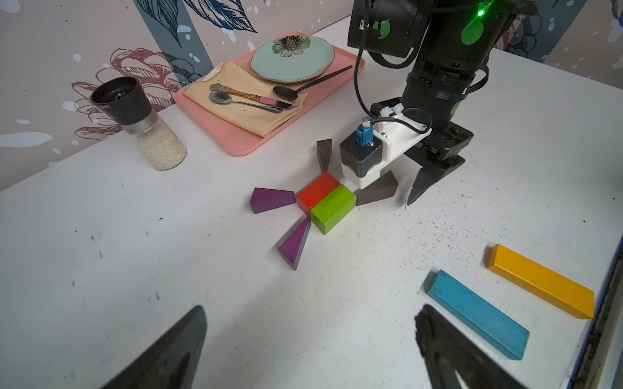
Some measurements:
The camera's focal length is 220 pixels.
The spot at pixel 345,344 and the brown wedge located at 324,154 are 24 cm apart.
The segment joining the spot at pixel 126,157 and the spot at pixel 546,198 has a length of 69 cm.
From where the picture was taken, the spot at pixel 126,157 is about 41 cm away.
The distance from the camera to the spot at pixel 504,108 is 42 cm.
Along the camera's viewing axis, the brown wedge located at 324,154 is 35 cm out.
The spot at pixel 222,12 is at a depth of 49 cm.
In the real scene, the spot at pixel 505,346 and the spot at pixel 175,244 are separated by 40 cm, point to point.
